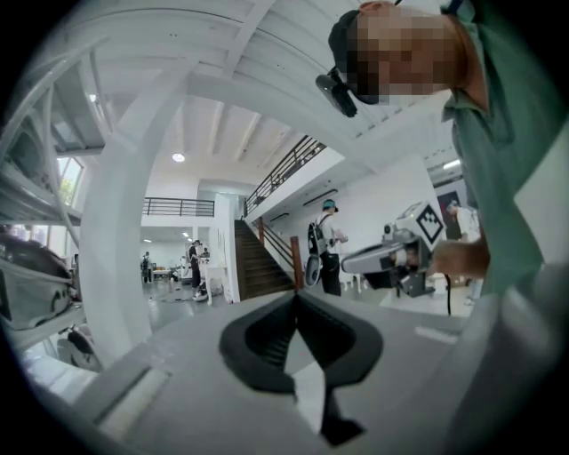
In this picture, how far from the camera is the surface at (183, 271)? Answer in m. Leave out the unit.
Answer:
3.76
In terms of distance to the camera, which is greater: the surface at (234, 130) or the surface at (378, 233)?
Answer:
surface at (234, 130)
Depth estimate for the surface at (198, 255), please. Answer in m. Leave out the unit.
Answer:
3.83
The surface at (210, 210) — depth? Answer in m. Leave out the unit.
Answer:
6.15
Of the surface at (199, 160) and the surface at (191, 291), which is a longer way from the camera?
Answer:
surface at (199, 160)
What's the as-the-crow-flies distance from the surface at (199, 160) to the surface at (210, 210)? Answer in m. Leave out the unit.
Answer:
2.91
